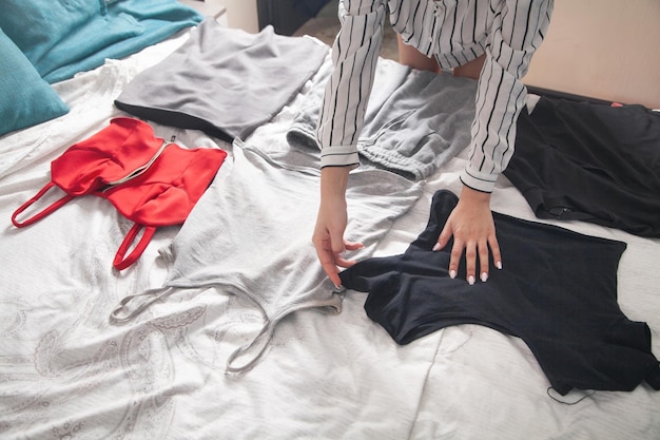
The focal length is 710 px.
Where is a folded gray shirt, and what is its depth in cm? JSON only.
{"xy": [222, 79], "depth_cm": 193.3}
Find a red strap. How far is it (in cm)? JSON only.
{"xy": [42, 212], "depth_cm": 155.0}
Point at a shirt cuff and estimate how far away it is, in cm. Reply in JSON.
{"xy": [340, 156], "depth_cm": 139.3}
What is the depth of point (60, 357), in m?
1.30
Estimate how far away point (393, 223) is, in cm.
153.9
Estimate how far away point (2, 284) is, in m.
1.41
